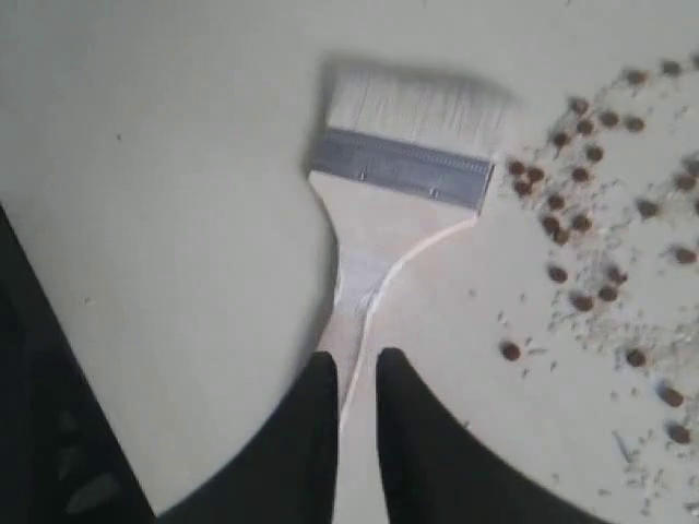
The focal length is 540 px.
Q1. How far left/right must the TCP travel to sit in line with the paint brush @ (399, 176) (inches)?
A1. right: 1.1 inches

Q2. Is the beans beyond where the jaws end up after a 3.7 inches advance along their pointing direction? Answer yes or no.
A2. yes

Q3. In the approach direction, what's the distance between the fingertips and the paint brush (inches)?
A3. around 7.0 inches

Q4. Identify whether the beans is left or right of the gripper in the image.
A4. right

